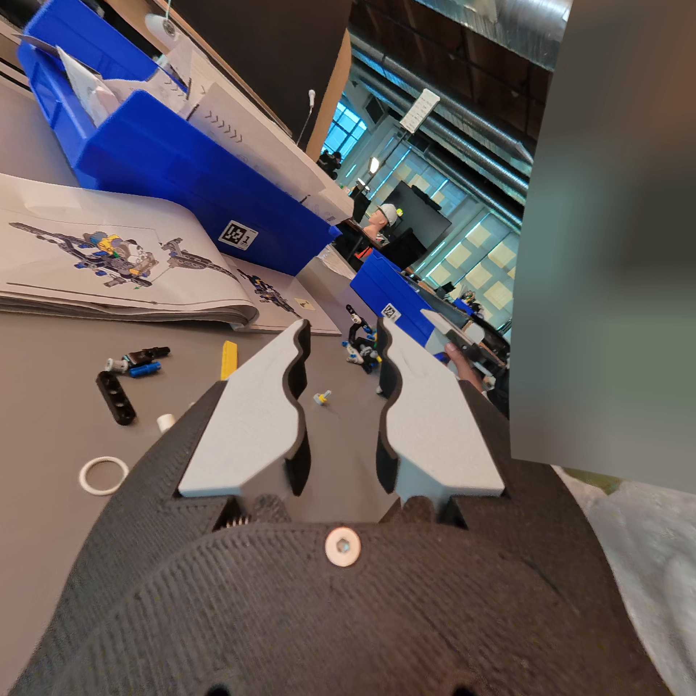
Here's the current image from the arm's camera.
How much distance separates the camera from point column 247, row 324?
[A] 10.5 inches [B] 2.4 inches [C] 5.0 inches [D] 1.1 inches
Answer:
A
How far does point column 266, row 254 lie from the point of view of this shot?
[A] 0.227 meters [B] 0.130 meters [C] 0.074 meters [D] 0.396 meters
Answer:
D
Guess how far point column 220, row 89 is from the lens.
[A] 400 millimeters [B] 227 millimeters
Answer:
B
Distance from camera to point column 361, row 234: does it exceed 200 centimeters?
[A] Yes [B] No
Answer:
A
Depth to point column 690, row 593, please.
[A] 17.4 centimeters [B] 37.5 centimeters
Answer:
A
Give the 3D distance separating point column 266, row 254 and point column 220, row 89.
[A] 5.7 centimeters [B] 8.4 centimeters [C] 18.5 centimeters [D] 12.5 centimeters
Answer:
C
